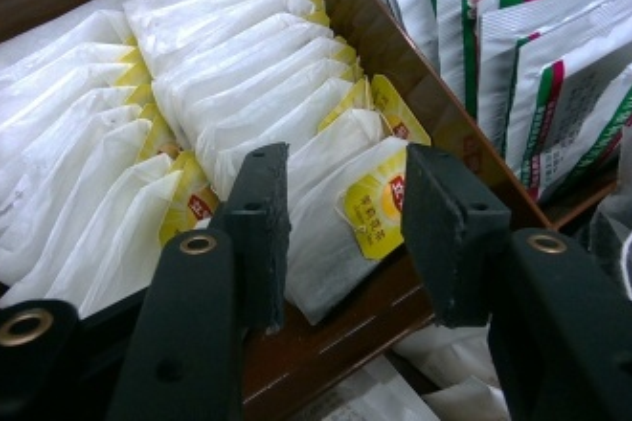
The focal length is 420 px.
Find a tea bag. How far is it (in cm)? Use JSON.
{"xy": [66, 196], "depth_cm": 10.6}
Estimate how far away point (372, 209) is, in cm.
12.5
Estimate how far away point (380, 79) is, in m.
0.134
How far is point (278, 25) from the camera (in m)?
0.128
